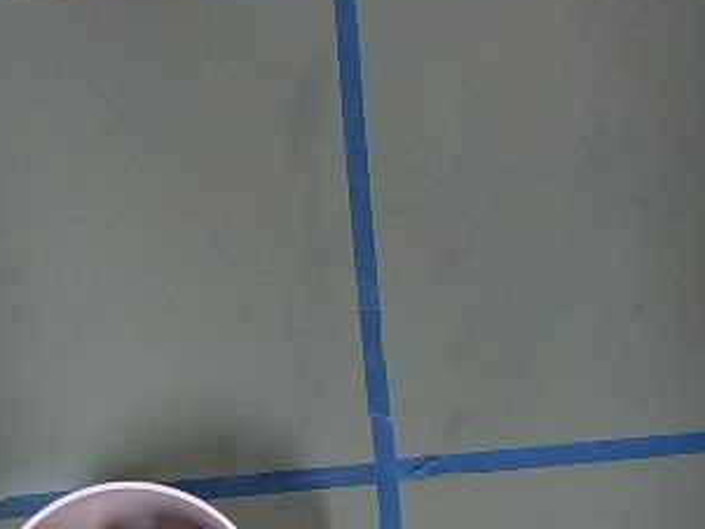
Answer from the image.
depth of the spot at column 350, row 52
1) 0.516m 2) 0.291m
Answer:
1
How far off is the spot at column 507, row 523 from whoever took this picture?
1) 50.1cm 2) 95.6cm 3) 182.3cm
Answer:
1
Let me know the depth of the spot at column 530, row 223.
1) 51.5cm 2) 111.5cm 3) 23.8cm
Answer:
1
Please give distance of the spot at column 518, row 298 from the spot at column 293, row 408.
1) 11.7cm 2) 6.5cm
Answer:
1
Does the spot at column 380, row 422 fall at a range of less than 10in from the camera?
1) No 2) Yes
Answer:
1
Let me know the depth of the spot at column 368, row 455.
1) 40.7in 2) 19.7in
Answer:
2
